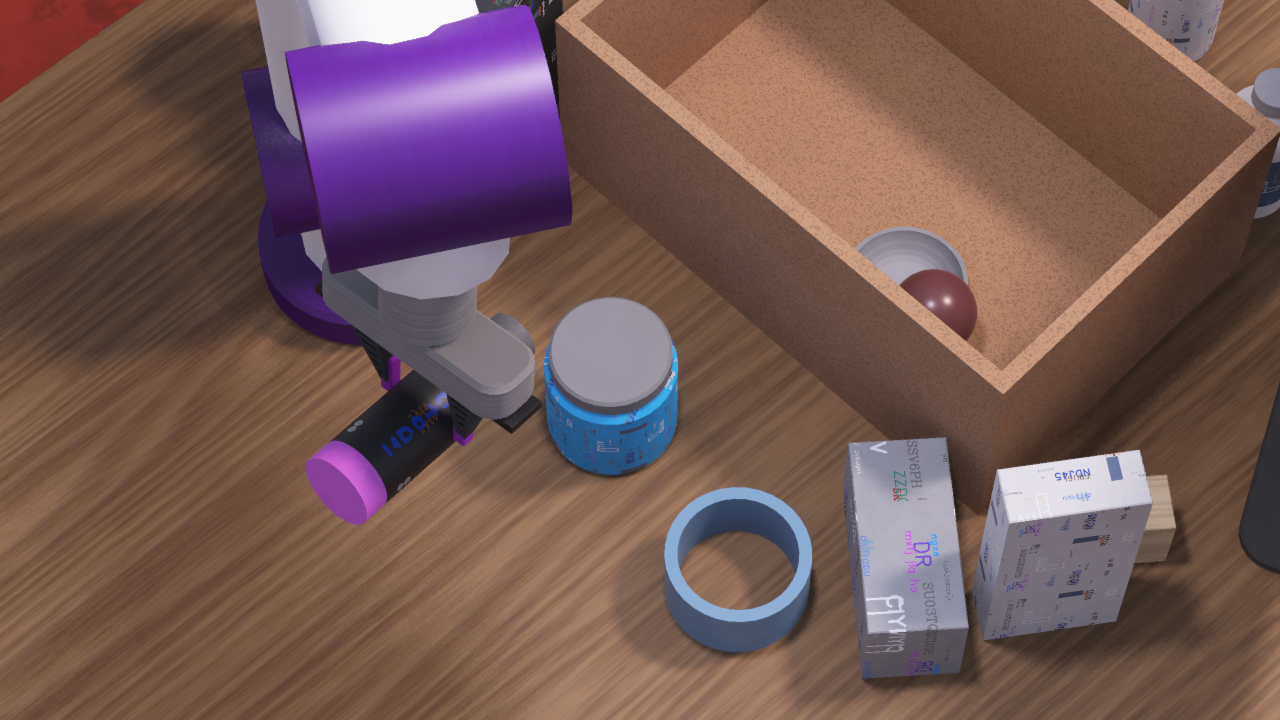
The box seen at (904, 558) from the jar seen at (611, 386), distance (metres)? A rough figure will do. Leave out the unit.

0.2

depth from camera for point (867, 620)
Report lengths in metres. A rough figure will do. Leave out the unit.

2.0

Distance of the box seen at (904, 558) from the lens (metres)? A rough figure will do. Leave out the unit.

2.0

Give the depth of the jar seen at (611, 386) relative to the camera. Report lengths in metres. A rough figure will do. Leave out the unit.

2.0

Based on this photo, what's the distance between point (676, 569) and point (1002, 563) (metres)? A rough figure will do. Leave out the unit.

0.2

